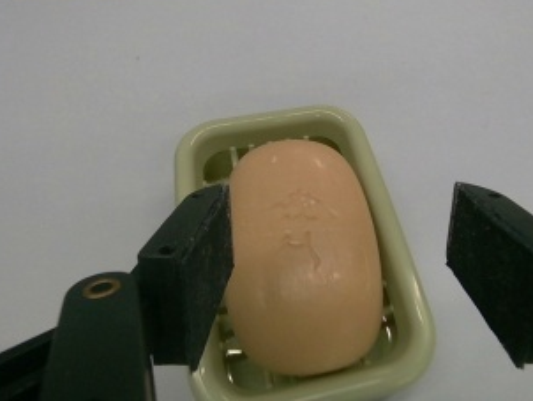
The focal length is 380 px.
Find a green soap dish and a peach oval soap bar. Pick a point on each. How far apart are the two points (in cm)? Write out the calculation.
Green soap dish: pixel (228, 378), depth ≈ 12.9 cm
Peach oval soap bar: pixel (306, 281), depth ≈ 12.5 cm
Offset in the image plane ≈ 4.3 cm
Depth offset = 12.9 − 12.5 = 0.4 cm
Total distance = √(offset in the image plane² + depth offset²) = √(4.3² + 0.4²) = 4.3 cm
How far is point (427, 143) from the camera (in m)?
0.210
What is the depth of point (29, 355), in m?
0.061
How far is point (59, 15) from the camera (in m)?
0.258
